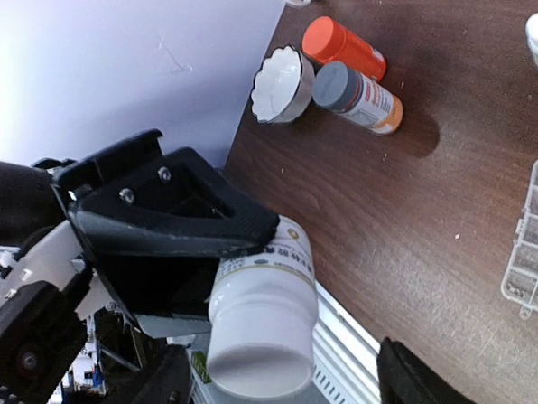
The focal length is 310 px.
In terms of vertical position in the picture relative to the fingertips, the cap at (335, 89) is further up.
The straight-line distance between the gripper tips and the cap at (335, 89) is 25.9 centimeters.
